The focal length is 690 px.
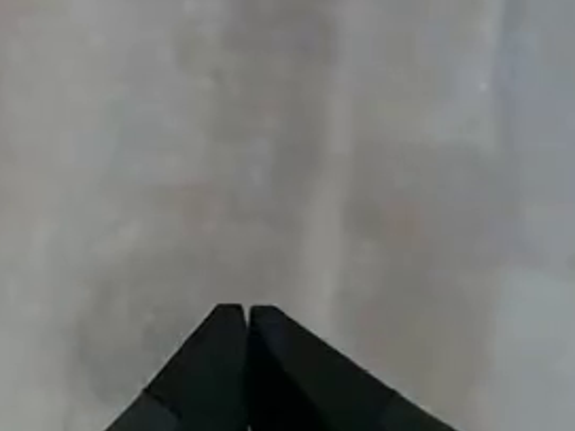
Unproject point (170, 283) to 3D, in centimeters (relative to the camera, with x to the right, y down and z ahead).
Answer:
(-3.4, 1.9, 19.4)

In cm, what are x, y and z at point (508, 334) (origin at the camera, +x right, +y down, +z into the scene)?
(6.0, 3.3, 20.2)

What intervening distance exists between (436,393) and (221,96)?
0.339ft

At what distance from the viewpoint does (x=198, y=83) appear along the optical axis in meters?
0.199

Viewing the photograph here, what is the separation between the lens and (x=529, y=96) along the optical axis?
208mm

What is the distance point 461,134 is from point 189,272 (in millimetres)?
87

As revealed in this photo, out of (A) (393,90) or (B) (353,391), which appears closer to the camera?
(B) (353,391)

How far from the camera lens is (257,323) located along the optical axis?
97mm

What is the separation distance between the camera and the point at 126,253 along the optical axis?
193 millimetres

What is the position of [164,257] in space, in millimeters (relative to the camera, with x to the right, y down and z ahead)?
(-36, 12, 194)

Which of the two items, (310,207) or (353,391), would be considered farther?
(310,207)

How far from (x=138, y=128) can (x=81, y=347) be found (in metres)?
0.065

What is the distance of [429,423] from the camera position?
70 millimetres

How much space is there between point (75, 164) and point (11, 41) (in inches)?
1.66

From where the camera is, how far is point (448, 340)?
200mm

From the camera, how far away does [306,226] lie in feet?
0.652

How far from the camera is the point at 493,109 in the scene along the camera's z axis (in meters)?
0.206

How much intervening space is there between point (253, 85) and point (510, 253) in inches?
3.41

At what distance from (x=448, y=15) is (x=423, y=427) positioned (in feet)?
0.535

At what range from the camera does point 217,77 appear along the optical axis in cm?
20.0

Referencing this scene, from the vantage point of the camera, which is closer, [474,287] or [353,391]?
[353,391]
